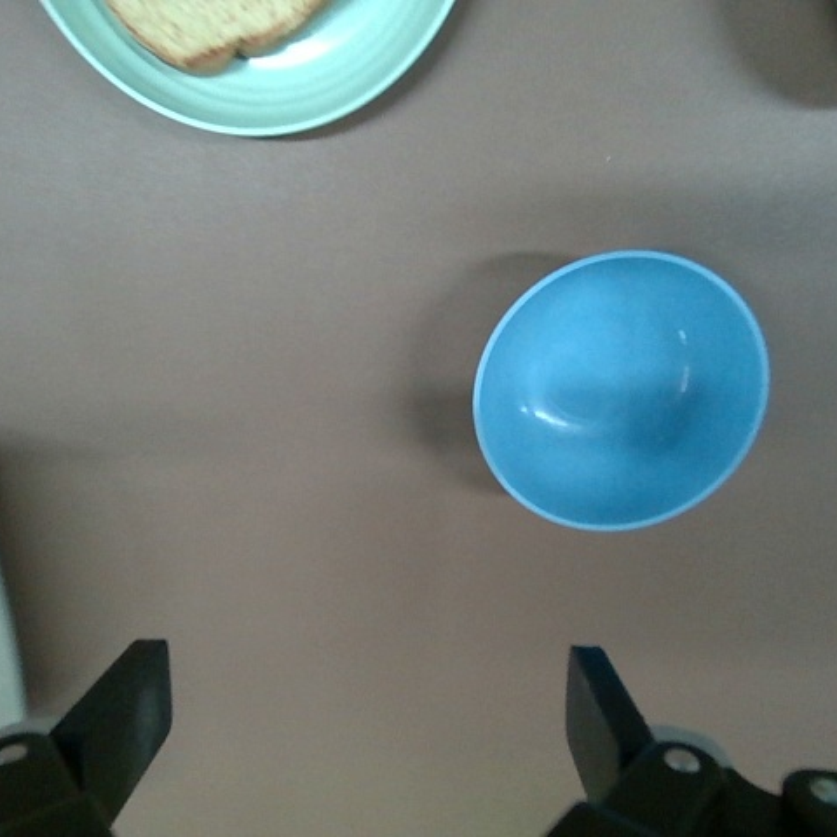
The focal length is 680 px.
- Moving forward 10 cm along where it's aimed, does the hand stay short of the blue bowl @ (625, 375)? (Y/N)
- Y
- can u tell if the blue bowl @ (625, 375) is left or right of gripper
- Right
